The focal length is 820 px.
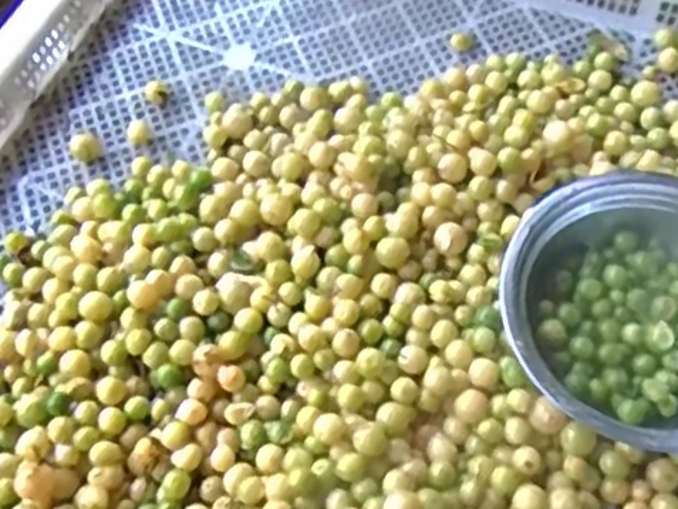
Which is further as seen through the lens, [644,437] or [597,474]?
[597,474]

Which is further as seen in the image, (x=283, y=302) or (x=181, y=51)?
(x=181, y=51)

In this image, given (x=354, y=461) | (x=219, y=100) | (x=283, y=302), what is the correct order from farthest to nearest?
(x=219, y=100) > (x=283, y=302) > (x=354, y=461)

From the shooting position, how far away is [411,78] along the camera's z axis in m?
0.571

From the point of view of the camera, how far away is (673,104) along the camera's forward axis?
52.4 cm

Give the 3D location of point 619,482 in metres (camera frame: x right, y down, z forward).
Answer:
(0.145, 0.118, 0.420)

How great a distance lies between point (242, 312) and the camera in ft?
1.553

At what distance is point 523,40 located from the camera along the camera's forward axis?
0.574m

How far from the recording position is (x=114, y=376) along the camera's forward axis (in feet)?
1.514

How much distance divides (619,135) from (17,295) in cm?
38.3

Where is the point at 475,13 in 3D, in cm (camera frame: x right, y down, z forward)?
(10.0, -17.7, 59.1)

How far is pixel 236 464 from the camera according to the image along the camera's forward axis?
438mm

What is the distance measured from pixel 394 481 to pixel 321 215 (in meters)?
0.159

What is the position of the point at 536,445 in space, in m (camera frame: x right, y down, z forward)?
(0.105, 0.101, 0.432)

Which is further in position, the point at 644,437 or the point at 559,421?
the point at 559,421

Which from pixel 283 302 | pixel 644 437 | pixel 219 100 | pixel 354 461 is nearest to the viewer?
pixel 644 437

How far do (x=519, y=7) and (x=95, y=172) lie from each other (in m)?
0.322

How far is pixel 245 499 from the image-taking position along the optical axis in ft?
1.382

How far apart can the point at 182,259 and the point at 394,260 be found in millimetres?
126

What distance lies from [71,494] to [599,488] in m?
0.274

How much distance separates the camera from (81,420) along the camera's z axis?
0.448 meters

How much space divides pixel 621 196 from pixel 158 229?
0.269 meters

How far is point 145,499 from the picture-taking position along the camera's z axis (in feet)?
1.435
